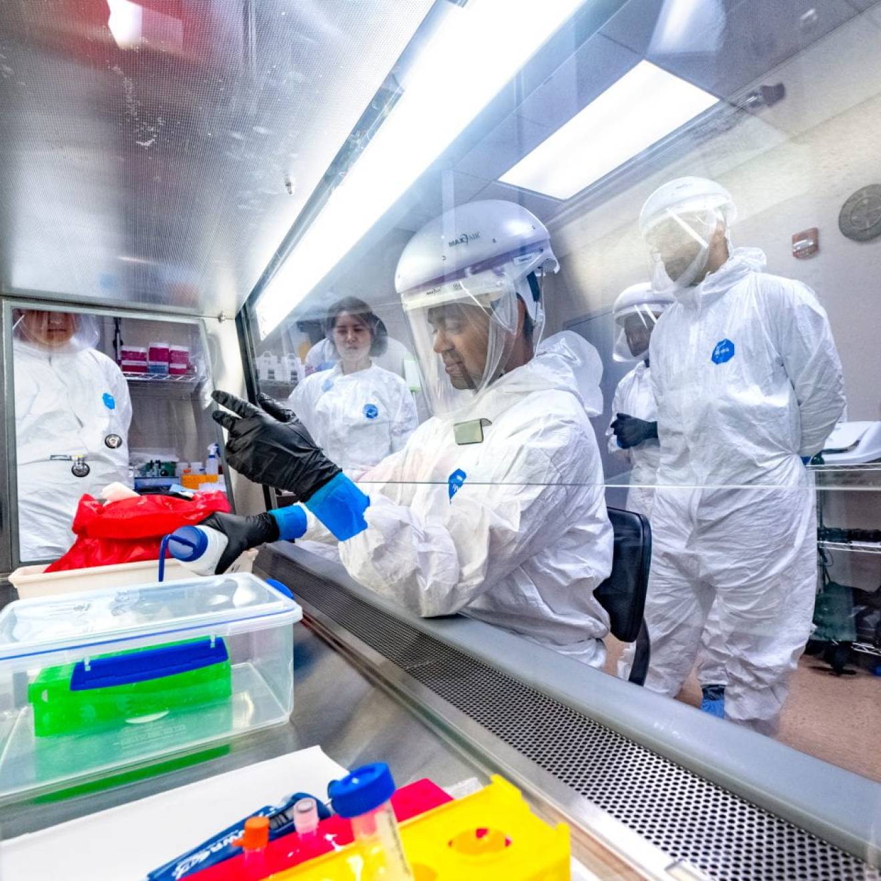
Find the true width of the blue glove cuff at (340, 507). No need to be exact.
80 mm, roughly.
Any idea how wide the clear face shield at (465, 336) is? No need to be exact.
Looks like 232 mm.
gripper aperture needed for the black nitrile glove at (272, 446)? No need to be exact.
Maybe 110 mm.
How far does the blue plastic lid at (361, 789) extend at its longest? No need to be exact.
Roughly 34 mm.
